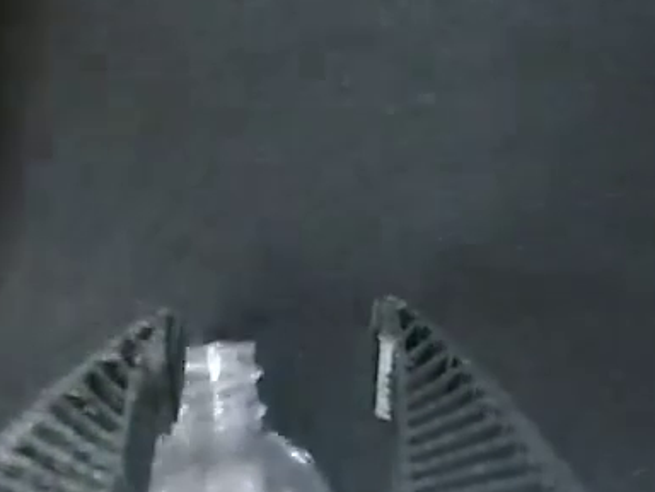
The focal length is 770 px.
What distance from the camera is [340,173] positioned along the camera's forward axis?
15.7cm

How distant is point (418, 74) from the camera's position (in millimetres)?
162

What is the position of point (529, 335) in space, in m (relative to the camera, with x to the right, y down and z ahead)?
(0.041, 0.018, 0.162)

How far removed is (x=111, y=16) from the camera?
15.2 cm

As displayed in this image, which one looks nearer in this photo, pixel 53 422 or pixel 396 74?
pixel 53 422

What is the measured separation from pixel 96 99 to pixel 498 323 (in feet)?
0.304

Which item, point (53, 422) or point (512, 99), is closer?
point (53, 422)

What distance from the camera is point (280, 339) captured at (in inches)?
5.98

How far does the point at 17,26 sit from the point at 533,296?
117 millimetres

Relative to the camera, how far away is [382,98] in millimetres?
160

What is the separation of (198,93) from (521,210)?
0.071 metres

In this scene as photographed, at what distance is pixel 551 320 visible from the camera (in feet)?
0.534

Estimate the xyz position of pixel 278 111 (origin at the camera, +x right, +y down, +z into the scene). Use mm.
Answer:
(-10, -27, 156)

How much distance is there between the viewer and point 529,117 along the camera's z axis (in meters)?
0.166

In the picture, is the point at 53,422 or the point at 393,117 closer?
the point at 53,422

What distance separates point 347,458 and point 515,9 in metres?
0.099

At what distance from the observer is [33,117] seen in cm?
14.8

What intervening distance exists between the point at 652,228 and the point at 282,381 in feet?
0.276

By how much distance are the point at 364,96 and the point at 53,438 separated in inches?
3.66

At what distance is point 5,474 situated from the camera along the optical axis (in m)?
0.093

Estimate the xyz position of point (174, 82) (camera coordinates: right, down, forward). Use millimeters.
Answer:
(-31, -33, 153)
